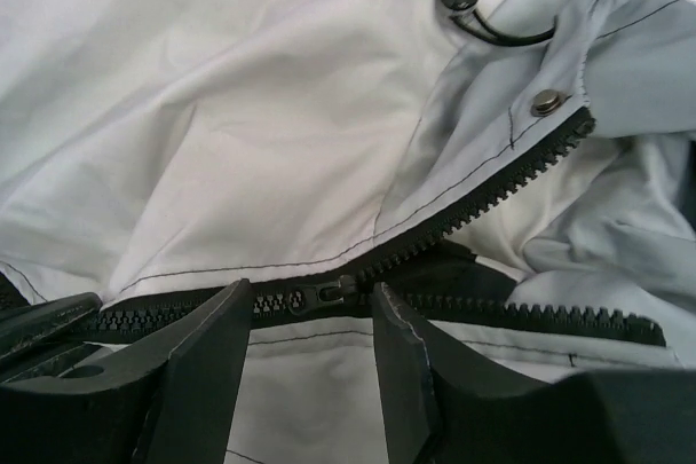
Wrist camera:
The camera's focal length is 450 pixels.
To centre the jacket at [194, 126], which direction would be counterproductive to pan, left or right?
right
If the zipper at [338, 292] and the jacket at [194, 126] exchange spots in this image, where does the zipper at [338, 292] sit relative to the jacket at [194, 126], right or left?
left
